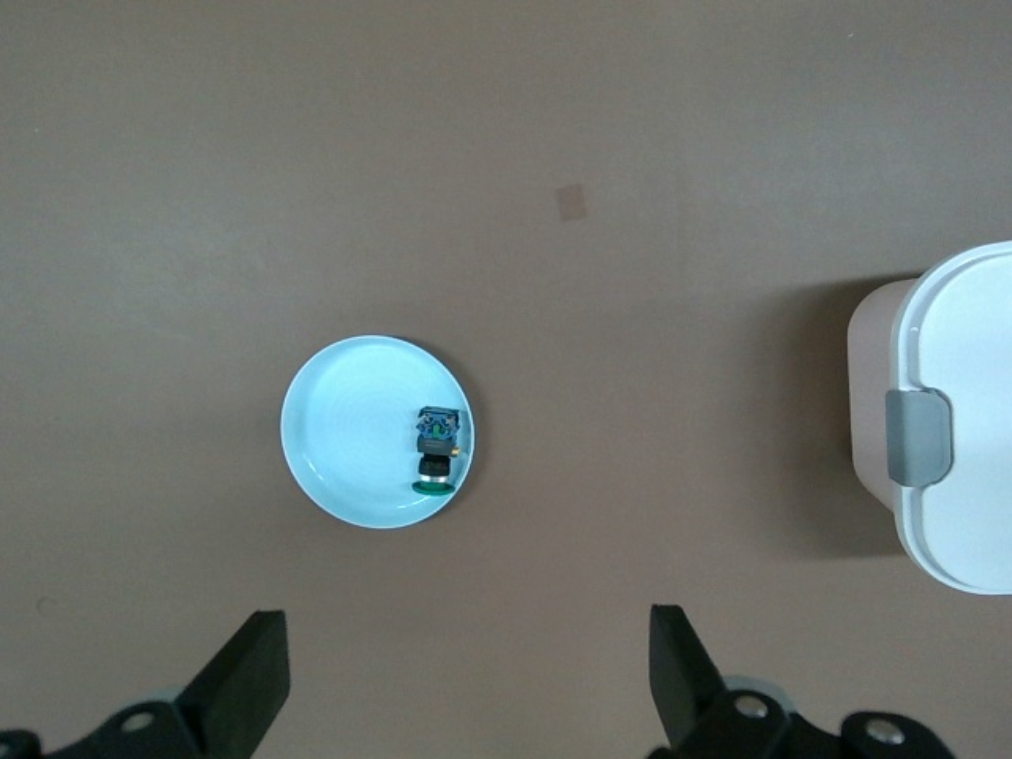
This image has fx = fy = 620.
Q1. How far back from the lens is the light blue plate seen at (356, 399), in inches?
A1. Approximately 23.0 in.

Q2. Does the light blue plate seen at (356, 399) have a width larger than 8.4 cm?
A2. Yes.

